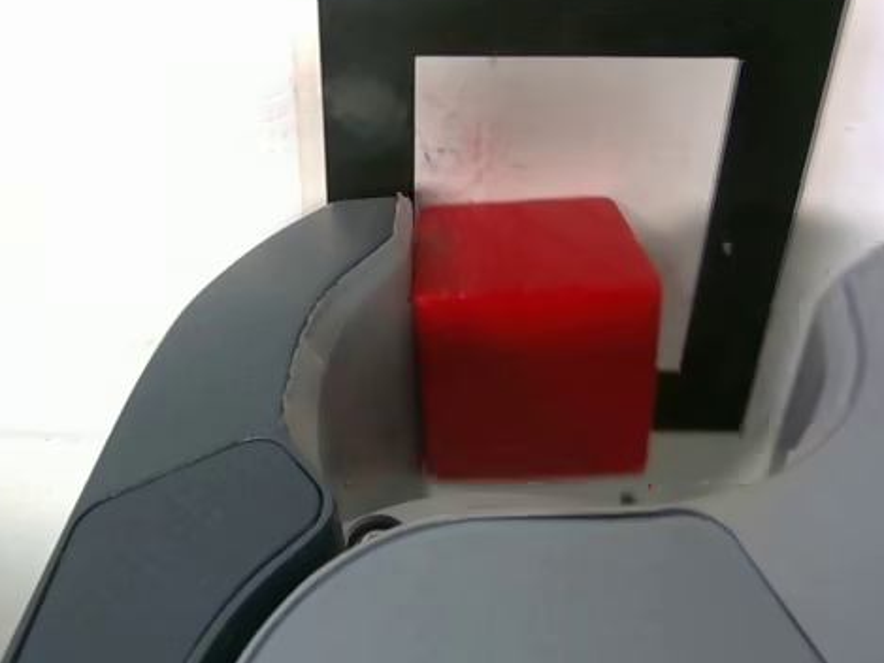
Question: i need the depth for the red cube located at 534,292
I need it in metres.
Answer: 0.12 m.

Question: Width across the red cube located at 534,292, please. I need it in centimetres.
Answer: 4 cm.

